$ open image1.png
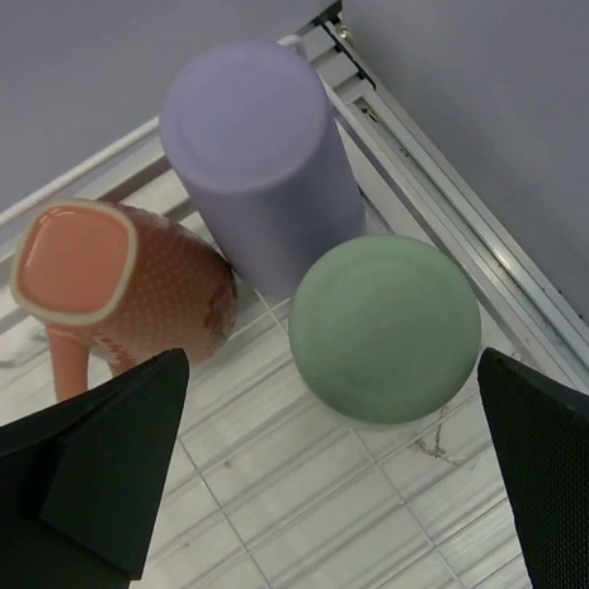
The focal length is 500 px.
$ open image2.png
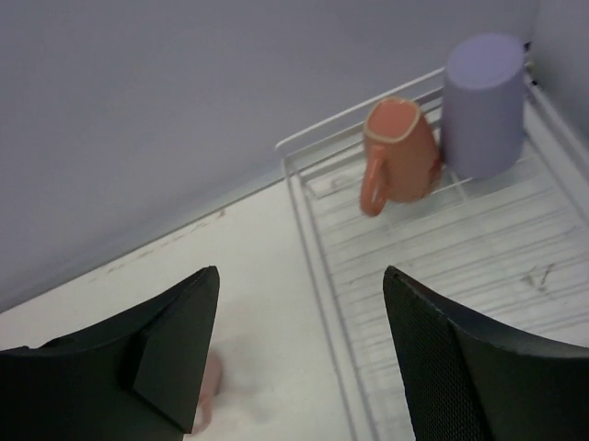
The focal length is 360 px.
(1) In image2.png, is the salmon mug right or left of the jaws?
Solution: right
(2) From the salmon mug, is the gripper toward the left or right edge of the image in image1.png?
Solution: right
